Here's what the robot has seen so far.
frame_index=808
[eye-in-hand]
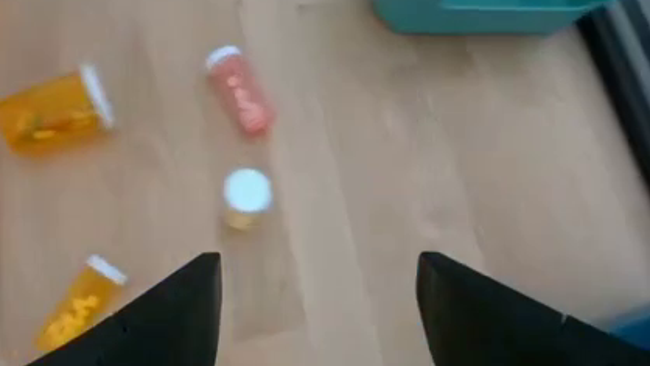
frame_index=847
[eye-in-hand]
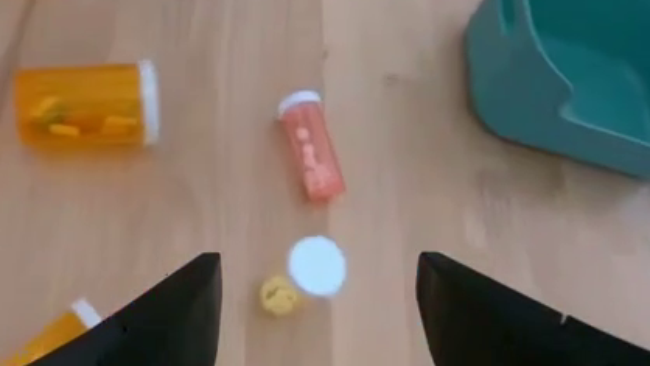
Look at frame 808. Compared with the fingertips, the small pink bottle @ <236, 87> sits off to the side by 1.4 in left.
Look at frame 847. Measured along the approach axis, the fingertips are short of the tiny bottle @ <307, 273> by 3.6 in.
